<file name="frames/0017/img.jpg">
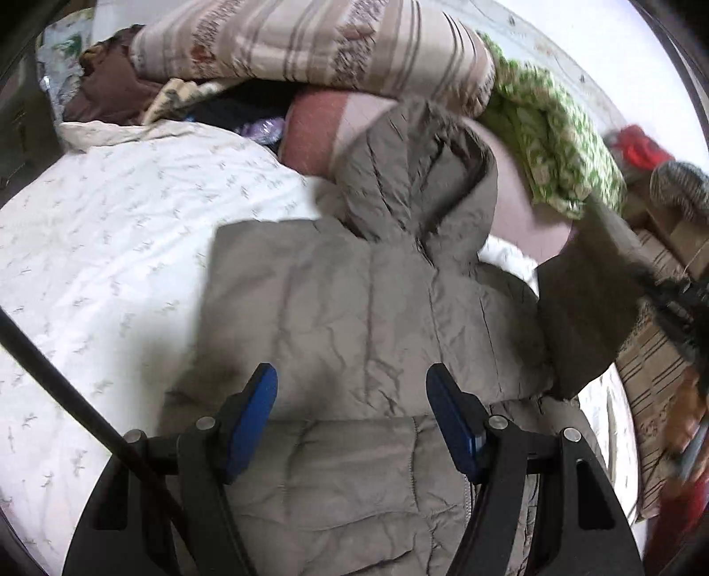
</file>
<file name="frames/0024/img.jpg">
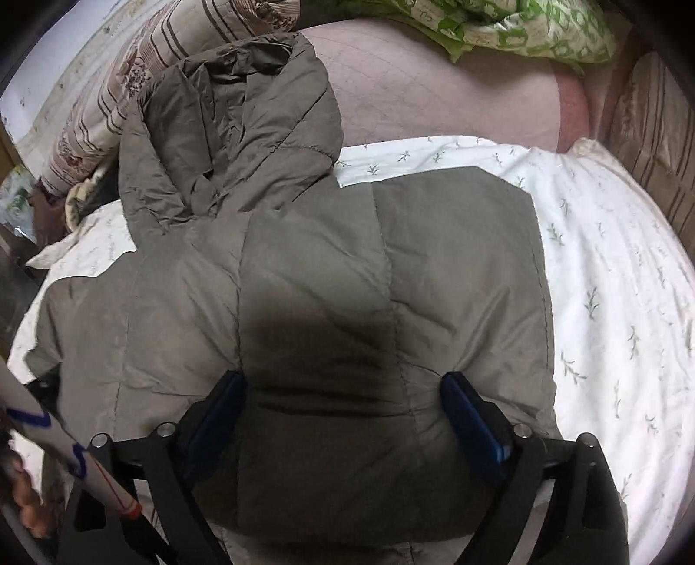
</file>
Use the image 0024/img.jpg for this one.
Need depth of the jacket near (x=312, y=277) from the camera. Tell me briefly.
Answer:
About 5 inches from the camera.
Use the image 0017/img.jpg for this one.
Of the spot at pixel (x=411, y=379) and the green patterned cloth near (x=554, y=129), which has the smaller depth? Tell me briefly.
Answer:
Looks like the spot at pixel (x=411, y=379).
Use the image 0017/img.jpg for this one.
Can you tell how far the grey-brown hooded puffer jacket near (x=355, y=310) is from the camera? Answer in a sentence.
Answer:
That's 10 inches.
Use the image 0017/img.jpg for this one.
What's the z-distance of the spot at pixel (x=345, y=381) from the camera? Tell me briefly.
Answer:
About 9 inches from the camera.
